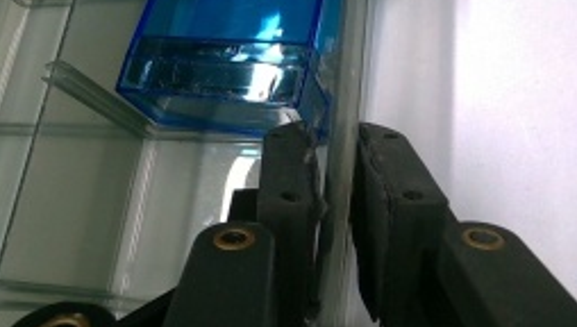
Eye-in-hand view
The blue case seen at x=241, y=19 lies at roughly 12.3 centimeters from the camera.
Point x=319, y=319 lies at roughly 7.6 centimeters from the camera.
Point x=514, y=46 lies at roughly 12.2 centimeters from the camera.
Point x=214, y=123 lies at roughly 13.2 centimeters from the camera.
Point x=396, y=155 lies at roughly 8.5 centimeters from the camera.
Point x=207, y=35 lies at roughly 12.4 centimeters from the camera.
